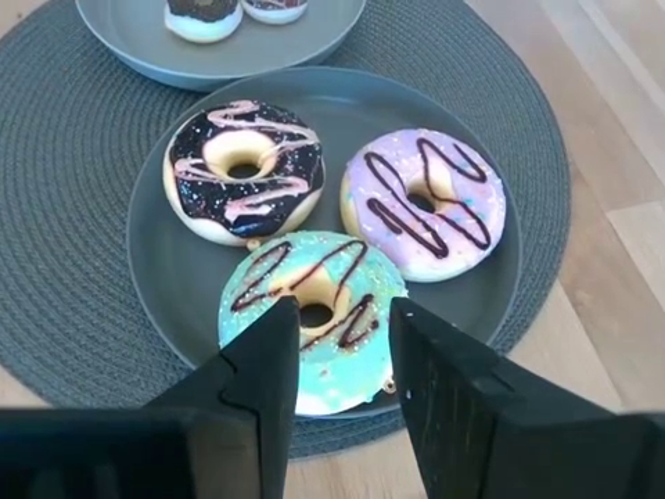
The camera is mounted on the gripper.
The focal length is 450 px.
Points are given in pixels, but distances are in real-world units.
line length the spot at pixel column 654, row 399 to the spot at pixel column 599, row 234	9 cm
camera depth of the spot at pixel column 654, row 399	23 cm
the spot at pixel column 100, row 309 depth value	21 cm
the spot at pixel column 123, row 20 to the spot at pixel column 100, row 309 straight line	20 cm
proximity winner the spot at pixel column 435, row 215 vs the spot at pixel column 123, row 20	the spot at pixel column 435, row 215
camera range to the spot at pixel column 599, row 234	27 cm
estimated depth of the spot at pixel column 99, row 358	20 cm
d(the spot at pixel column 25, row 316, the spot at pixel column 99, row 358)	4 cm
